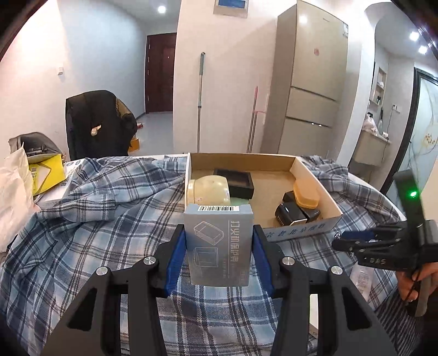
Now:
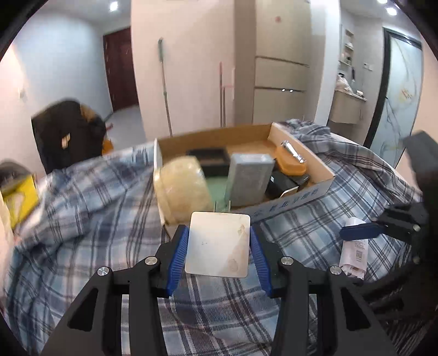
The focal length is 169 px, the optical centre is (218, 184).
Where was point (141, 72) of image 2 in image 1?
[180, 82]
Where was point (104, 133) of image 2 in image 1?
[134, 132]
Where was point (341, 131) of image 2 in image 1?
[361, 172]
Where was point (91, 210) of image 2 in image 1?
[118, 201]
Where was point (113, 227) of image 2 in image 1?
[136, 221]
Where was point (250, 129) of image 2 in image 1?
[275, 159]
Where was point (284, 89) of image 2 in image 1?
[313, 123]
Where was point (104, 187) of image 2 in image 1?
[134, 184]
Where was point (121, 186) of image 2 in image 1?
[150, 187]
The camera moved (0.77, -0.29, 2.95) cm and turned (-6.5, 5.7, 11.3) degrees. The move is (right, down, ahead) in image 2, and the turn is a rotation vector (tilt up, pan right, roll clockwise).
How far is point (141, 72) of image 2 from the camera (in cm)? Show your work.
Same point in image 1: (180, 82)
Lens distortion: too large to triangulate
Depth: about 115.3 cm
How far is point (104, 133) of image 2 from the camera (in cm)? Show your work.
Same point in image 1: (134, 132)
Lens distortion: too large to triangulate
Depth: about 107.4 cm
